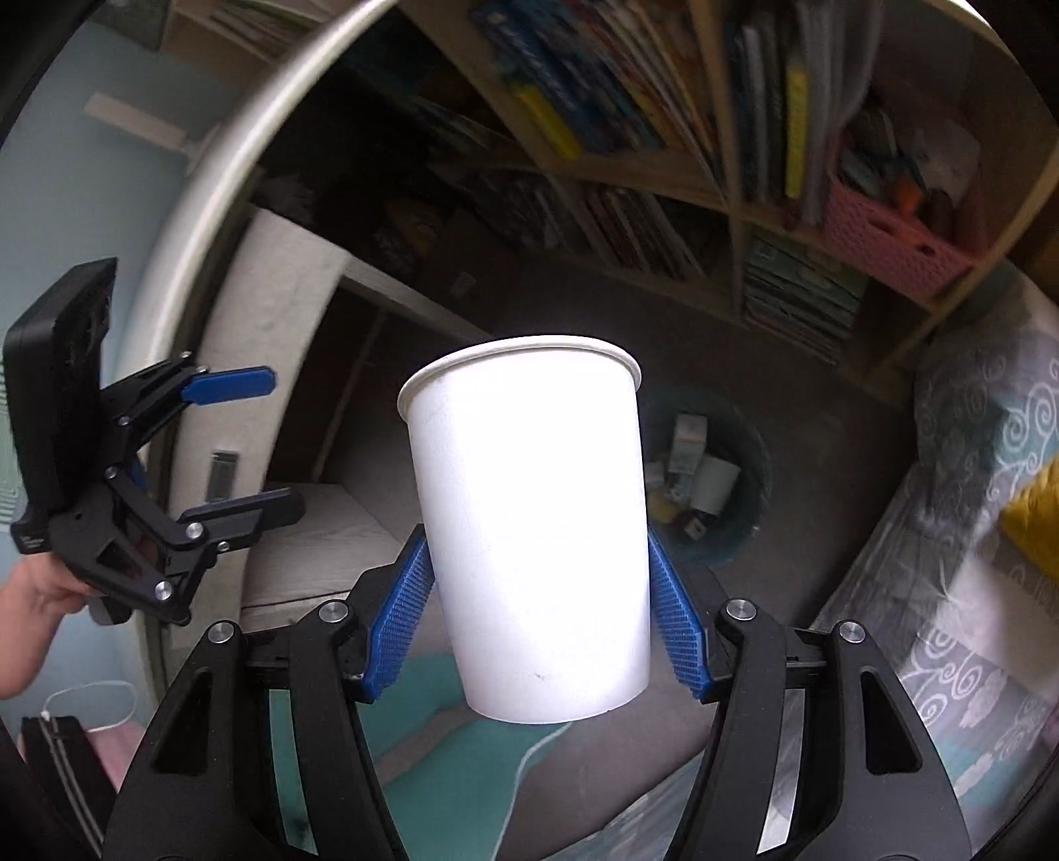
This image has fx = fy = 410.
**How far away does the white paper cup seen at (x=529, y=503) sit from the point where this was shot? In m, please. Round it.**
The camera is 0.09 metres from the white paper cup seen at (x=529, y=503).

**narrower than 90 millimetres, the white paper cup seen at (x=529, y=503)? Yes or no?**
yes

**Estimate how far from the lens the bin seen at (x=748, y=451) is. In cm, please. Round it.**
It's 51 centimetres away.

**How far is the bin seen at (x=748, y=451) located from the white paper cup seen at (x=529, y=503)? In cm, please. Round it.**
Looks like 52 centimetres.

